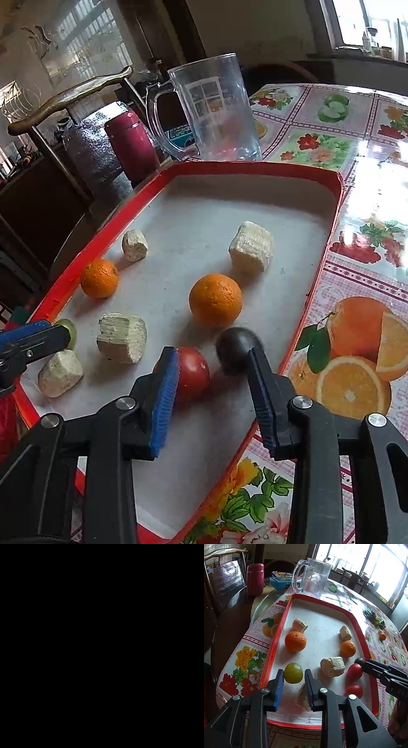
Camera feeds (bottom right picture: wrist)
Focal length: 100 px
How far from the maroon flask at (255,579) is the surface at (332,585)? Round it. 37 centimeters
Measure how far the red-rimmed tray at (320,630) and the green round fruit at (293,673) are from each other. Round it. 14 centimeters
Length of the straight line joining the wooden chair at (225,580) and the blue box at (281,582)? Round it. 36 centimeters
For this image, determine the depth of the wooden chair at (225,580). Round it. 29 centimeters
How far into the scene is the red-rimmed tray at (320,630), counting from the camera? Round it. 22 centimeters
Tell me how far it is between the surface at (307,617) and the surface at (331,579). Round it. 145 centimeters
